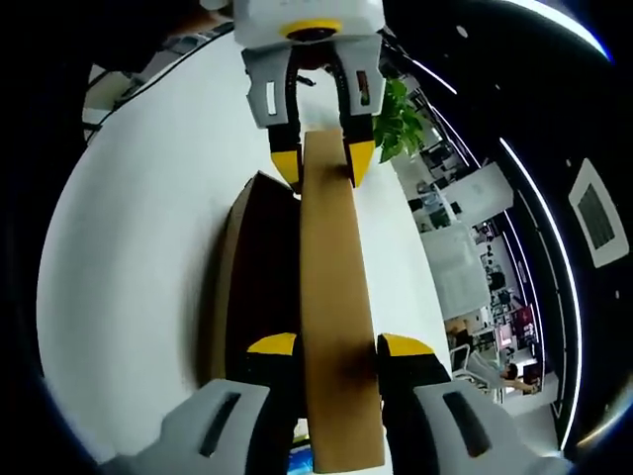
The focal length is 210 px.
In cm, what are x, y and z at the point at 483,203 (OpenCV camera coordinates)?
(380.2, -96.2, 414.6)

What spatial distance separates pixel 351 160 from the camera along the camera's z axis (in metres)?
0.162

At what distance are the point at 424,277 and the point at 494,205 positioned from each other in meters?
4.934

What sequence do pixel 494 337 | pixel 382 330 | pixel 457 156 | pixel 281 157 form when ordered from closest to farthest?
pixel 281 157 → pixel 382 330 → pixel 494 337 → pixel 457 156

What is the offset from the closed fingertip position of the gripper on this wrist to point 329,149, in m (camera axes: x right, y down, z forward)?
(-0.013, -0.146, 0.064)

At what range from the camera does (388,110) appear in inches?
21.68

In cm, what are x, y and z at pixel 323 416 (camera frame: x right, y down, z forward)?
(-0.4, 8.5, 7.5)

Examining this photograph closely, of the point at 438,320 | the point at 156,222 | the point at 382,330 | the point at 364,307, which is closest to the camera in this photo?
the point at 364,307

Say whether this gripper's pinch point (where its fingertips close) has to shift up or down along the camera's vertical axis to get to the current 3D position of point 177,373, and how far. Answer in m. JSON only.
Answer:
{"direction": "down", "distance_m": 0.099}

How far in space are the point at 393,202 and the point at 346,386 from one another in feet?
2.820

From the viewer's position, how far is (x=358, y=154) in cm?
15.8

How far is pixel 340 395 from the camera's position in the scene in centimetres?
8.2

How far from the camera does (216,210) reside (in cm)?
28.7

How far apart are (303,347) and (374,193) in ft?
2.367

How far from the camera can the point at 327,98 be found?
0.932 metres

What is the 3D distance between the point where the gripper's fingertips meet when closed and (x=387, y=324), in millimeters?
407

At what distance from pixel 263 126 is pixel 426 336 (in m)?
0.746

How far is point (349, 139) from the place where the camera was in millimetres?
150

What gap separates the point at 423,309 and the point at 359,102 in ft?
2.359

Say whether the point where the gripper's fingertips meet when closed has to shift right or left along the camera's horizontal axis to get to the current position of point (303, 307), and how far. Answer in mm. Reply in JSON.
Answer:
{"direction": "left", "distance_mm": 26}

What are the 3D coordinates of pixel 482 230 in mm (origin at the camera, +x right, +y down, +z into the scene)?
(3882, -301, 4340)

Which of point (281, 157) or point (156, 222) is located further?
point (156, 222)

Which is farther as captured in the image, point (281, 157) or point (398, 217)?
point (398, 217)

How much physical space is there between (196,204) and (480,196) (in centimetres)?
568.0

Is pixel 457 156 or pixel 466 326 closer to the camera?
pixel 466 326

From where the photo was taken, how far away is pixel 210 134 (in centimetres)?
32.4

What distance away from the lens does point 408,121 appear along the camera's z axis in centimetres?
56.6
